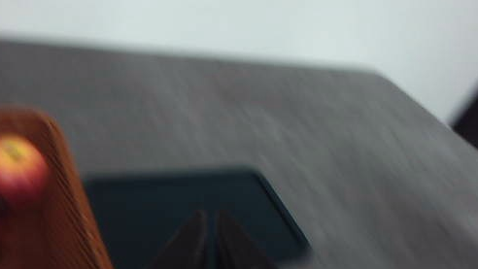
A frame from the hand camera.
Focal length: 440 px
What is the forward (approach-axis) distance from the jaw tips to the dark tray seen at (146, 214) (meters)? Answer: That'd be 0.336 meters.
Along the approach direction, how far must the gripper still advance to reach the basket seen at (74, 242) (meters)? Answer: Approximately 0.226 meters.
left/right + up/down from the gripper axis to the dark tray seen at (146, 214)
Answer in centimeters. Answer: Move 7.7 centimeters left and 21.5 centimeters down.
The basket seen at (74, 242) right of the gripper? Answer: No
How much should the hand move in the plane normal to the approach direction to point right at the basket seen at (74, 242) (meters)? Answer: It's 0.123 meters left and 0.173 meters down in the gripper's frame.
